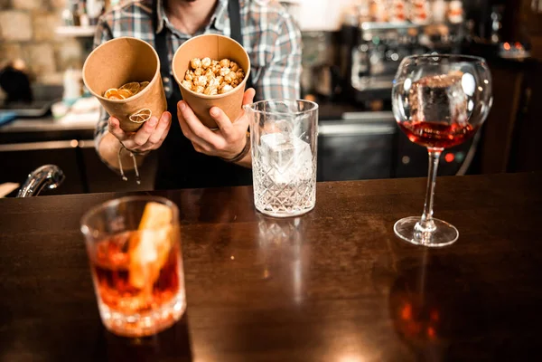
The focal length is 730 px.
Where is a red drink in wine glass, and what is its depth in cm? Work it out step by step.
Location: (439, 124)
Endpoints: (423, 243), (448, 55)
Apparent span = sqrt((448 - 423)**2 + (243 - 55)**2) = 190 px
True span ~ 19.7 cm
Depth = focal length * true span / apparent span = 730 * 19.7 / 190 = 75.7 cm
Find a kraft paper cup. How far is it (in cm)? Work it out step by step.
Location: (124, 71)
Endpoints: (105, 42), (148, 118)
Apparent span = sqrt((148 - 105)**2 + (118 - 42)**2) = 87 px
True span ~ 10.7 cm
Depth = focal length * true span / apparent span = 730 * 10.7 / 87 = 89.8 cm
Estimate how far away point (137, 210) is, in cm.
66.9
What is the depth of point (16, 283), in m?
0.701
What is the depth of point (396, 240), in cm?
75.4
